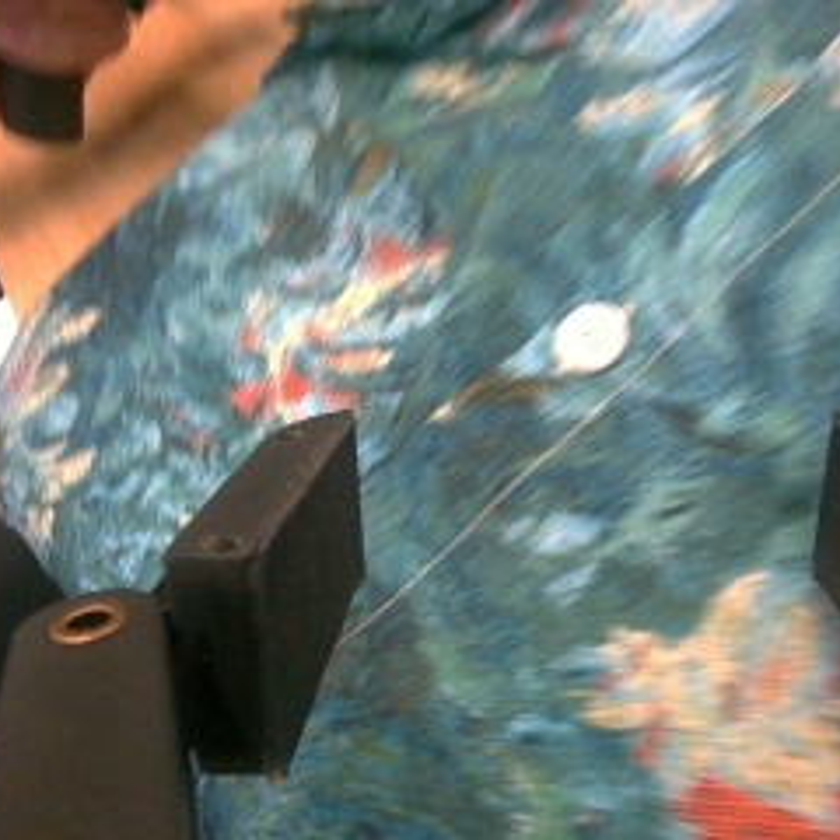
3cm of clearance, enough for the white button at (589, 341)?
yes

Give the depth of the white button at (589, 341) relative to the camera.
14.3cm.

